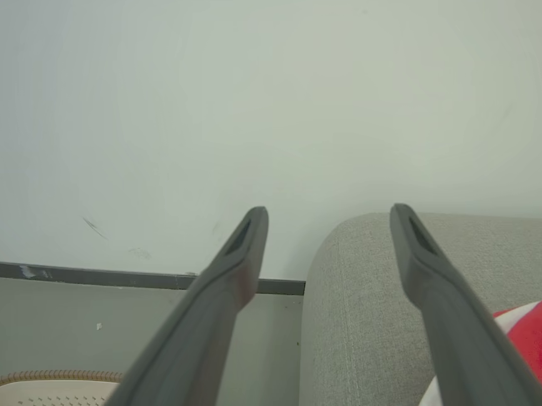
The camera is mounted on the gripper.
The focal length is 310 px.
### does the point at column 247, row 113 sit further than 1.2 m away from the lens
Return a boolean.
False

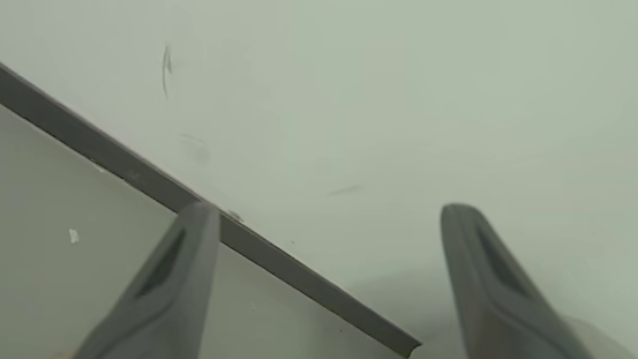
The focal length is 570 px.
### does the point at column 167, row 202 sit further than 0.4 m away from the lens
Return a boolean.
True

